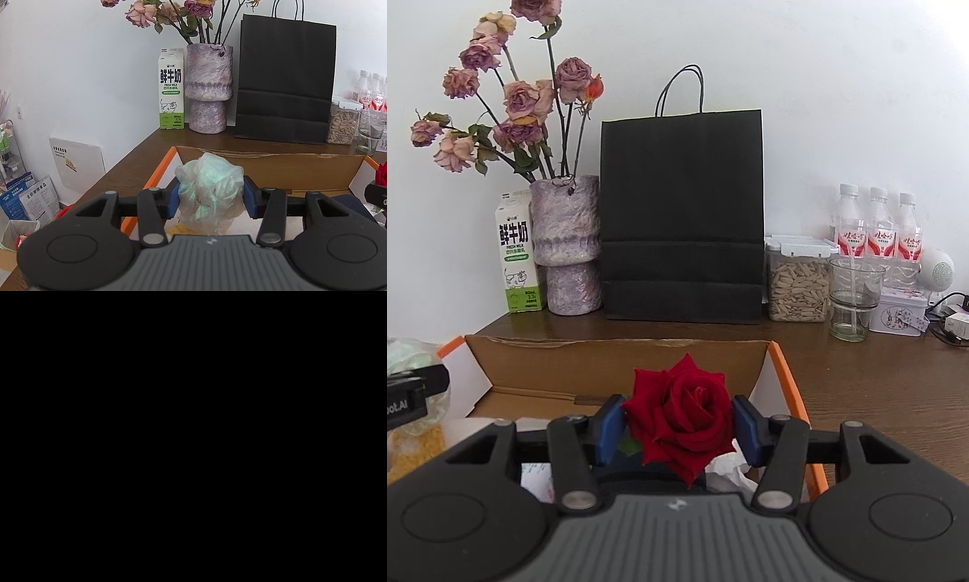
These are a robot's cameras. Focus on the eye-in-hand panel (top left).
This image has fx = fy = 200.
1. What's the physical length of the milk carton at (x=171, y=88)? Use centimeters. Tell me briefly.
It's about 24.0 cm long.
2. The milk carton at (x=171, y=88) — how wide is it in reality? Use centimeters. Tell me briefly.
Close to 7.3 cm.
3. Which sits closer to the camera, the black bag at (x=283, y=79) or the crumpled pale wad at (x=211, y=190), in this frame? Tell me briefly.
the crumpled pale wad
